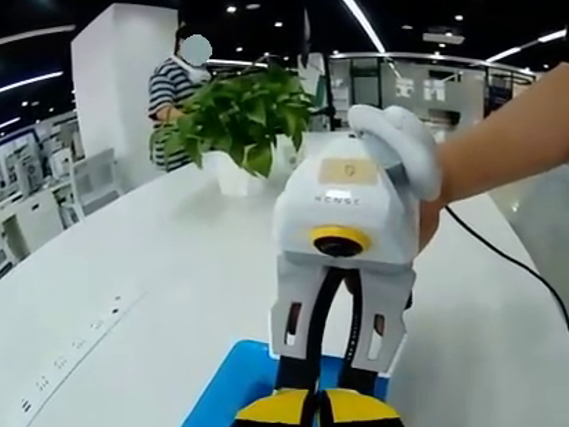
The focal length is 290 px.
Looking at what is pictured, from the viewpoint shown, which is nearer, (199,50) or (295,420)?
(295,420)

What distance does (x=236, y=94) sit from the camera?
0.621 metres

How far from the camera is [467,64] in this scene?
14.578 feet

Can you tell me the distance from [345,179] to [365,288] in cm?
7.3

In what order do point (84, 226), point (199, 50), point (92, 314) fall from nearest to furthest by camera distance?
point (92, 314), point (84, 226), point (199, 50)

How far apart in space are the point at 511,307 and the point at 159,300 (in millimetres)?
462

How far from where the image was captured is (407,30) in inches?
166.94

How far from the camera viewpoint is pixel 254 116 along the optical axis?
1.860 ft

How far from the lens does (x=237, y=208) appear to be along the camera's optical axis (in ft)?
2.153

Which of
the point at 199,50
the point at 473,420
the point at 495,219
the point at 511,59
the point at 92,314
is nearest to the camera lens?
the point at 473,420

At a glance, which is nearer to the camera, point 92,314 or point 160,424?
point 160,424

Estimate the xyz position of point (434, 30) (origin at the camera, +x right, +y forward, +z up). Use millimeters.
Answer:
(2557, 4036, 3485)

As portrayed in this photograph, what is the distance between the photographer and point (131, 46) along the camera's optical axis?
250.6cm

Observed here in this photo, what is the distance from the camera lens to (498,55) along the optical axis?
3973mm

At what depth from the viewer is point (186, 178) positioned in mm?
1052

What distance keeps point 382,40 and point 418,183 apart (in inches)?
236.32

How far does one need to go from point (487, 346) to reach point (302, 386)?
210mm

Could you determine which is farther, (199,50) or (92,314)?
(199,50)

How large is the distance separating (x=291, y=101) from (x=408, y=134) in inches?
22.14

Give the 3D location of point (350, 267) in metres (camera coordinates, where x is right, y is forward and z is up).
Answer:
(0.039, 0.165, -0.031)

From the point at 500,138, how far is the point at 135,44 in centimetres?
353.5

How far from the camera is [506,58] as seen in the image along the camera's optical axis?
392.0 centimetres

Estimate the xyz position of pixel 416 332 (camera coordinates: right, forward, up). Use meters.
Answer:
(0.136, 0.259, -0.121)
